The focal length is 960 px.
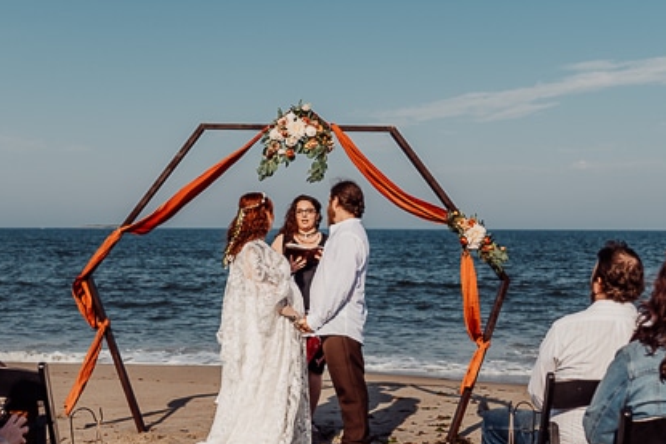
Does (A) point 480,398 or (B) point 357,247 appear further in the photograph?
(A) point 480,398

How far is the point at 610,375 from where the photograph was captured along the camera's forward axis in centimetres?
390

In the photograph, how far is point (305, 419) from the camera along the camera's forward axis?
720 cm

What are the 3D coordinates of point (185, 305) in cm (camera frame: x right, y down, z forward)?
(-383, 217, 2453)

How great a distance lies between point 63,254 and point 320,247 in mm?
48142

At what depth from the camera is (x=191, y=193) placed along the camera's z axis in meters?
7.75

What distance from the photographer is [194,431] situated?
827 cm

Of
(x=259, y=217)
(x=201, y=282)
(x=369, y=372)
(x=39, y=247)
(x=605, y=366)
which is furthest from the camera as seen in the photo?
(x=39, y=247)

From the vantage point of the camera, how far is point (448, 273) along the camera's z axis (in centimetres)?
3957

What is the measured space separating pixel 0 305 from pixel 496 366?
15.6 m

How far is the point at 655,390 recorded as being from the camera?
3758 millimetres

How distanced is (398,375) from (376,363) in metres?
1.64

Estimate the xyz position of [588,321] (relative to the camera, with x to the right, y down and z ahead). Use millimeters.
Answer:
(1272, 502, 4847)

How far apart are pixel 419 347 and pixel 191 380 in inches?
243

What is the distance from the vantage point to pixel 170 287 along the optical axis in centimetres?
3029

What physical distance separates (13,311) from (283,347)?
58.8ft

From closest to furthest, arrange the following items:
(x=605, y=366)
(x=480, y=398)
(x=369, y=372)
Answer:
(x=605, y=366)
(x=480, y=398)
(x=369, y=372)

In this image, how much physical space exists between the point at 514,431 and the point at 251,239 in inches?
104

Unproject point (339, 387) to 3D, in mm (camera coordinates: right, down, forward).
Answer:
(46, 1269, 7289)

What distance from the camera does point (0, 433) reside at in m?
4.26

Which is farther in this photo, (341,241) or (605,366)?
(341,241)

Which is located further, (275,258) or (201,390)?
(201,390)

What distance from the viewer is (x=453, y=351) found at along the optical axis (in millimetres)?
16355
